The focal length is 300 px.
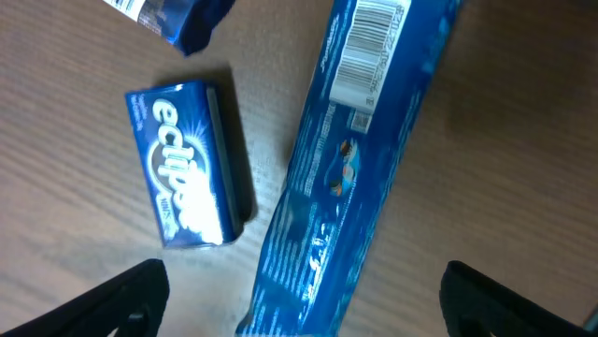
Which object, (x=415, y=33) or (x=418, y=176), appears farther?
(x=418, y=176)

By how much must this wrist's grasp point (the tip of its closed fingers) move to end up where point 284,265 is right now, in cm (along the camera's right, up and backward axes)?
(-0.6, -0.6, -3.1)

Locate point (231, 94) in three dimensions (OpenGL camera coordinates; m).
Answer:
(-0.034, 0.036, -0.148)

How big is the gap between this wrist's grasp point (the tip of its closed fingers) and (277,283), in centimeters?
4.0

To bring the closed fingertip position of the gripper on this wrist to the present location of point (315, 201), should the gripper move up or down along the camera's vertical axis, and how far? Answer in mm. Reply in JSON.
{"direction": "up", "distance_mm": 21}

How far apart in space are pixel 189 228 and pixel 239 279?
0.168ft

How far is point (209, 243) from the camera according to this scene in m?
0.143

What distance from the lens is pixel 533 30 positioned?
12.6cm

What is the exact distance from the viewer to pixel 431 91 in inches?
5.37

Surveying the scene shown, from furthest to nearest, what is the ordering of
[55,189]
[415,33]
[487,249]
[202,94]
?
[55,189] → [487,249] → [202,94] → [415,33]

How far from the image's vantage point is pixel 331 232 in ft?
0.373

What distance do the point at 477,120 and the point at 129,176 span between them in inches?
7.07

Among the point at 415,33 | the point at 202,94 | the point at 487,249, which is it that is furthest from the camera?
the point at 487,249

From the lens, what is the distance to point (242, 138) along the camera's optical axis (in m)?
0.153

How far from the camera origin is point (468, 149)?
0.462ft

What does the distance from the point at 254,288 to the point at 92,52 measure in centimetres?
14.2

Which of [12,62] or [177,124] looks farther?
[12,62]

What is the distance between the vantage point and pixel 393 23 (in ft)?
0.303

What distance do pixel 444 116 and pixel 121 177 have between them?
0.558ft

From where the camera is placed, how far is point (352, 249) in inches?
4.68

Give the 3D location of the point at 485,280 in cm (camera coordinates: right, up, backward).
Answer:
(4.7, -2.8, -7.7)

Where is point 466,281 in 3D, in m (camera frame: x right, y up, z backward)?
(0.044, -0.030, -0.079)

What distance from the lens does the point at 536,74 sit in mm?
129

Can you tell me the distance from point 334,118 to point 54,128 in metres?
0.160

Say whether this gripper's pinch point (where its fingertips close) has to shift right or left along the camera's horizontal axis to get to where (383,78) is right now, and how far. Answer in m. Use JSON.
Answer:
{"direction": "right", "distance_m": 0.027}
